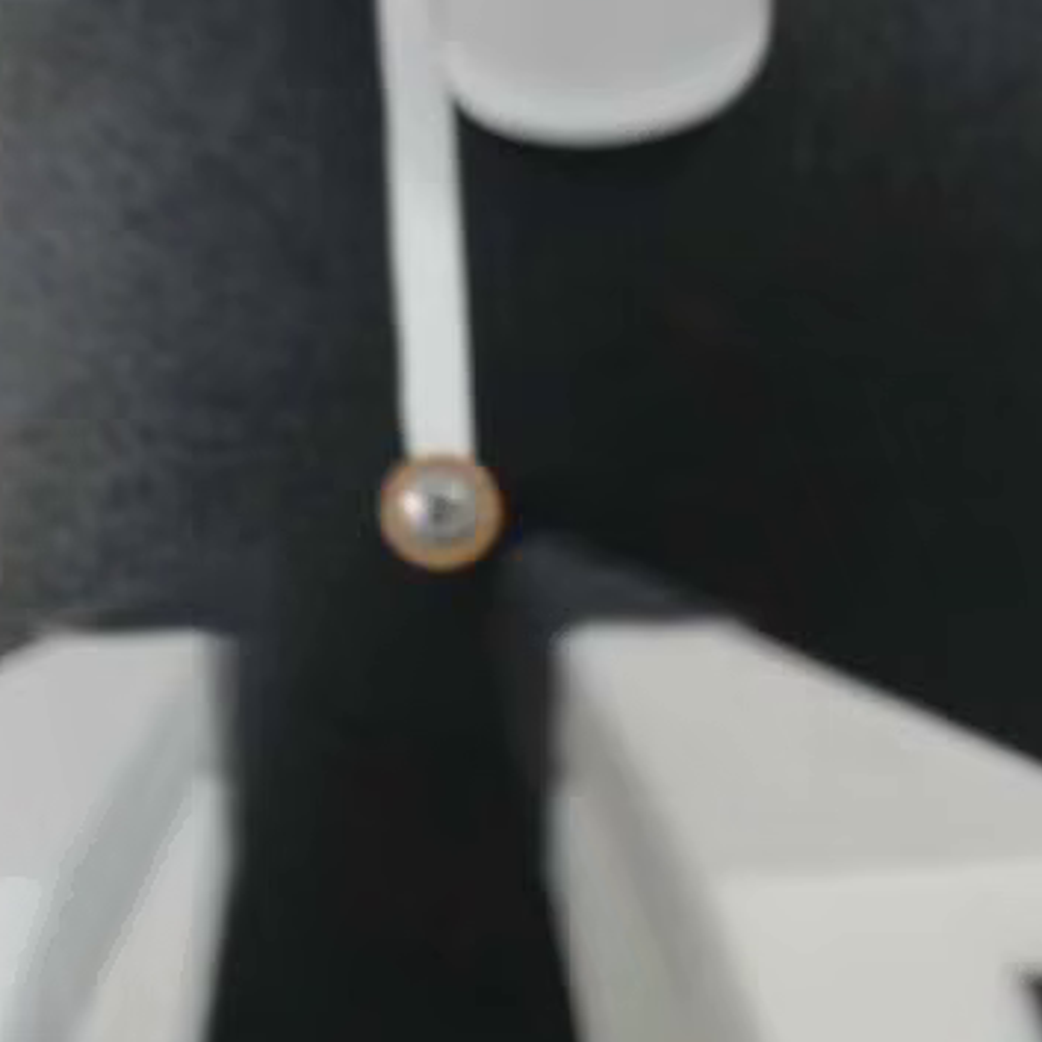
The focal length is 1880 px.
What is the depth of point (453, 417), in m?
0.278
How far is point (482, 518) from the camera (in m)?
0.232
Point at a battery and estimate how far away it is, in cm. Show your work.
Pixel: (441, 512)
Endpoints: (379, 513), (503, 513)
Size in the image = 503 − 379 = 124 px
Actual size ≈ 1.5 cm
Depth = focal length × actual size ÷ size in the image = 1880 × 1.5 ÷ 124 = 22.7 cm
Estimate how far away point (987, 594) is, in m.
0.273
